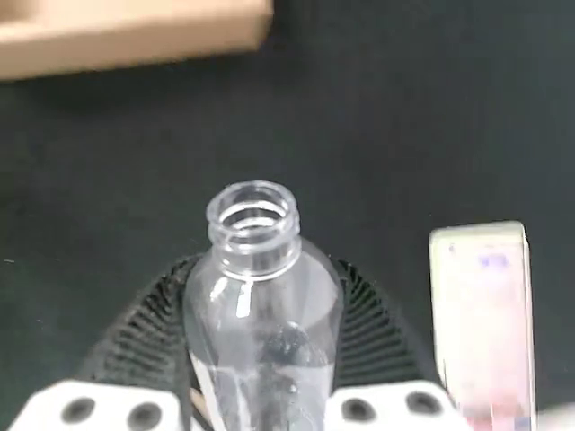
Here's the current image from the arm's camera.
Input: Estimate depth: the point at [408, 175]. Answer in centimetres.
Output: About 28.0cm.
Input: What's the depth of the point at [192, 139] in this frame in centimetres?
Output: About 25.4cm.
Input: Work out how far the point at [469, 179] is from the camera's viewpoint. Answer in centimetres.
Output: About 28.8cm.
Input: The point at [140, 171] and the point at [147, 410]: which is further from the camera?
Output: The point at [140, 171].
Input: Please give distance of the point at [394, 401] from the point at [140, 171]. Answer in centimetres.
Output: About 21.1cm.
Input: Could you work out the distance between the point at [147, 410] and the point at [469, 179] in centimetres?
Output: About 27.1cm.
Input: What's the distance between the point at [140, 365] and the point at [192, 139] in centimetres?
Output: About 18.8cm.
